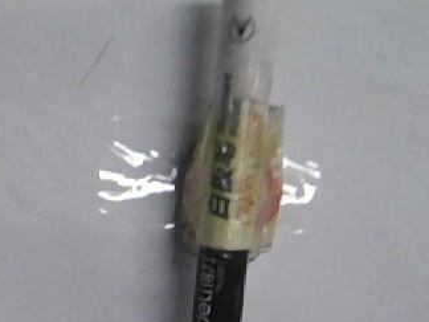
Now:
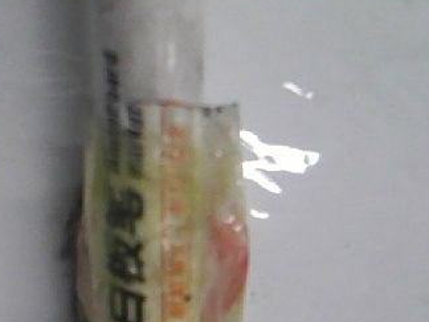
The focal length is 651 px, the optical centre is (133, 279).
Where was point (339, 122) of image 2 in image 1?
[338, 124]
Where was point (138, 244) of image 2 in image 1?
[230, 171]
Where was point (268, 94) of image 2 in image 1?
[299, 104]
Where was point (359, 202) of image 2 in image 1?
[346, 173]
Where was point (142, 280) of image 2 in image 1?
[229, 190]
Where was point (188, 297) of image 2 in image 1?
[252, 203]
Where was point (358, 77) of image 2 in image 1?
[351, 99]
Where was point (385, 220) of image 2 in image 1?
[361, 185]
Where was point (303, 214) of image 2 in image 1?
[313, 177]
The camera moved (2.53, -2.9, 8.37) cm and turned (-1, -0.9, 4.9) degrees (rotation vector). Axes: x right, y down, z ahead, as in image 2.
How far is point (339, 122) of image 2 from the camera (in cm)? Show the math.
In image 1: (338, 124)
Lens distortion: small
Without the rotation = (338, 124) rotated by (1, 0.9, -4.9) degrees = (336, 94)
Disparity in y = 94 - 122 = -28 px
Pixels from centre = 94 - 279 = -185 px
Depth = (focal length * move down - pixels from centre * move ahead) / disparity = (651 * (-2.9) - (-185) * 8.37) / (-28) = (-1887.9 - (-1548.45)) / (-28) = -339.45 / (-28) = 12.1 cm
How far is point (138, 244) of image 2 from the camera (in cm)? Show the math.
In image 1: (230, 171)
Lens distortion: small
Without the rotation = (230, 171) rotated by (1, 0.9, -4.9) degrees = (231, 151)
Disparity in x = 231 - 138 = 93 px
Pixels from centre = 231 - 133 = 98 px
Depth = (focal length * move right - pixels from centre * move ahead) / disparity = (651 * 2.53 - 98 * 8.37) / 93 = (1647.03 - 820.26) / 93 = 826.77 / 93 = 8.9 cm
